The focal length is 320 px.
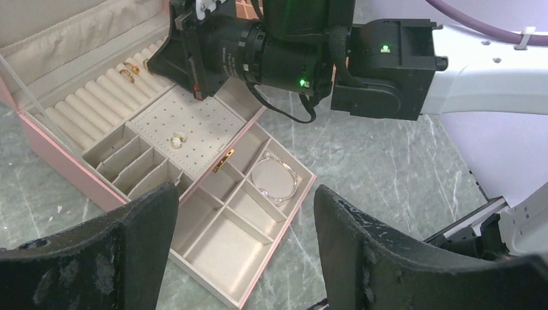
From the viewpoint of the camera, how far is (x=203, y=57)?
29.2 cm

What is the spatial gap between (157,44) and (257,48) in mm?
196

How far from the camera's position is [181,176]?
33.6 centimetres

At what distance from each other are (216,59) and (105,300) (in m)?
0.250

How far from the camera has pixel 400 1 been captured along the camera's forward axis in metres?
0.865

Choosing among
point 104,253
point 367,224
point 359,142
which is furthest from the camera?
point 359,142

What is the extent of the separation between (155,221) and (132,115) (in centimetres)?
25.8

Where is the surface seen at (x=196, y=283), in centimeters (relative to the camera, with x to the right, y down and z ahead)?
(-9.1, 15.1, 36.9)

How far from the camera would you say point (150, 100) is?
0.356 metres

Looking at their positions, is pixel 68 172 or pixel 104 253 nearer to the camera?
pixel 104 253

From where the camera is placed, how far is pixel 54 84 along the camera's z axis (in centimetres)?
30.8

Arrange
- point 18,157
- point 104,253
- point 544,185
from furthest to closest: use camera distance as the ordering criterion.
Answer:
point 544,185 → point 18,157 → point 104,253

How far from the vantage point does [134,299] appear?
9.6 cm

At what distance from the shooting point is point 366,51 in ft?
0.855

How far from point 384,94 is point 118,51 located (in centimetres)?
29.8

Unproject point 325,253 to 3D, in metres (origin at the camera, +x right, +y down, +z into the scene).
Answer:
(0.019, 0.038, 0.123)

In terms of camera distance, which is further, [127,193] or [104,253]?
[127,193]

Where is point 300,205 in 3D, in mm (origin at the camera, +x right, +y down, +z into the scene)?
(36, 70, 448)

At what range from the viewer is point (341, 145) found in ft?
1.921

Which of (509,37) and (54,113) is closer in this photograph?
(509,37)

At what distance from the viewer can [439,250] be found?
0.077 m

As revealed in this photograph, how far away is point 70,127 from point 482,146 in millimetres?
839

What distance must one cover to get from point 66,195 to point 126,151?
0.314 feet
